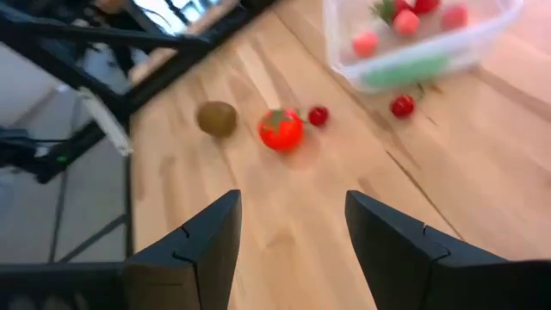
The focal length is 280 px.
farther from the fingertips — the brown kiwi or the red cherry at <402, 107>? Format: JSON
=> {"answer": "brown kiwi"}
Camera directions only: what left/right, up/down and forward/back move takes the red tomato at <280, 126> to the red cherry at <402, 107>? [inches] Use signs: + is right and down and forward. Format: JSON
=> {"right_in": 5, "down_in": -1, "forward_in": -1}
